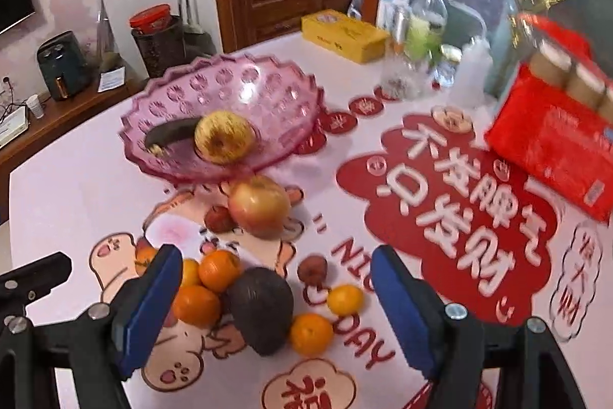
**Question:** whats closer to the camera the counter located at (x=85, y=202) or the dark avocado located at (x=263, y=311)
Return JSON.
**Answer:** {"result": "dark avocado"}

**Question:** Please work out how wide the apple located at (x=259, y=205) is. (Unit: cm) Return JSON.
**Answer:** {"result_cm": 6.7}

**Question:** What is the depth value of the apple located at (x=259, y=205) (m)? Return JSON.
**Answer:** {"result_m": 0.301}

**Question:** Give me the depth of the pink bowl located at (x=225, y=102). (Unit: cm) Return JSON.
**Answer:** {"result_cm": 48.2}

